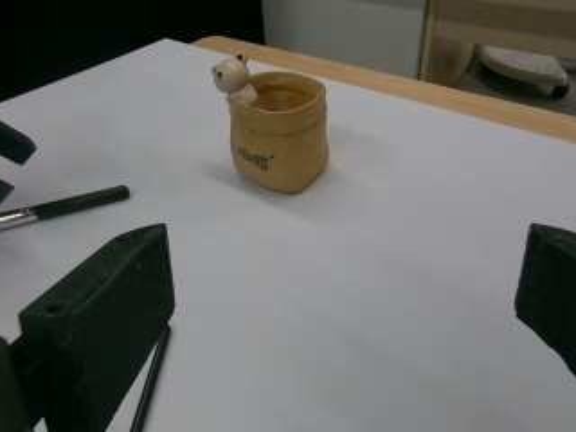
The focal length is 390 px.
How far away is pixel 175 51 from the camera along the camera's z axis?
61.4 cm

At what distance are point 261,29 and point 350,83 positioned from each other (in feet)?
4.121

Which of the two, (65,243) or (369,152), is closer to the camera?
(65,243)

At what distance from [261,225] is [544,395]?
0.678ft

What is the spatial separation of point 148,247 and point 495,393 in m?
0.197

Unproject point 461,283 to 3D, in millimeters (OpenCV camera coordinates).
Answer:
(113, 44, 248)

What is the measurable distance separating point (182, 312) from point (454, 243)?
192mm

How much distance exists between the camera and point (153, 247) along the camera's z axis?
84mm

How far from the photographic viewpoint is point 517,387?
0.197m

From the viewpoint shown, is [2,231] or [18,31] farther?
[18,31]

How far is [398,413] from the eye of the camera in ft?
0.637

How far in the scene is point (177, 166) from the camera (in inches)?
14.84

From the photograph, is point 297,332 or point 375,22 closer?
point 297,332

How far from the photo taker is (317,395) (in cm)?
20.5

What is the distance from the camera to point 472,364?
20.8cm

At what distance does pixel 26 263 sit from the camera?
297 millimetres

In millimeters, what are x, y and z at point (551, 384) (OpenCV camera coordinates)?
(138, 88, 196)

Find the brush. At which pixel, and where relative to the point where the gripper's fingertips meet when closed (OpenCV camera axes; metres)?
[27, 216], offset (-0.227, -0.006, 0.217)

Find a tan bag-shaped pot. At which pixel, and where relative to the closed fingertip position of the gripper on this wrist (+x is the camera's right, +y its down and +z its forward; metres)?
(279, 130), offset (-0.020, -0.069, 0.176)
